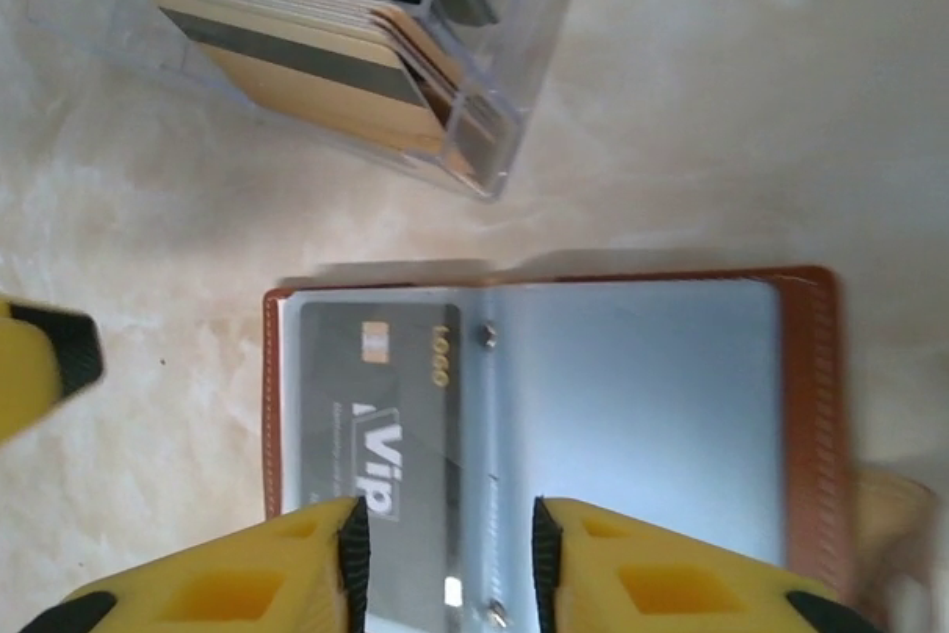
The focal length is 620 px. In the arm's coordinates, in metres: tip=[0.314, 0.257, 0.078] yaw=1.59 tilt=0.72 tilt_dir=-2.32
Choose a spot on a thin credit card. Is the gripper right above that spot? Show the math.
Thin credit card: pixel (379, 386)
Going straight down, the gripper lands at: (577, 456)
Gap right in the picture ≈ -0.055 m
Gap up in the picture ≈ 0.013 m
Picture right, in the arm's axes = (cos(yaw), sin(yaw)) = (cos(1.59), sin(1.59)) = (-0.019, 1.000)
Picture up, in the arm's axes = (-sin(yaw), cos(yaw)) = (-1.000, -0.019)
Move = gap right × picture right + gap up × picture up = -0.055 × (-0.019, 1.000) + 0.013 × (-1.000, -0.019) = (-0.012, -0.055) m
Goal = tip + move = (0.314, 0.257) + (-0.012, -0.055) = (0.302, 0.202) m
Length of the move = √((-0.012)² + (-0.055)²) = 0.056 m
Lined up (within 0.02 m)? 0.056 ≥ 0.02, so no
